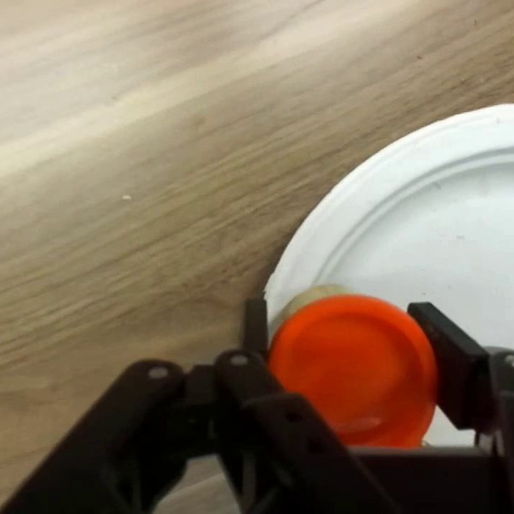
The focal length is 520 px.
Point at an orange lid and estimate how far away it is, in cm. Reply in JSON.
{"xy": [352, 359], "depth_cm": 14.7}
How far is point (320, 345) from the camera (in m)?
0.148
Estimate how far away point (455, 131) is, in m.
0.196
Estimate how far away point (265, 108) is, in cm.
21.1
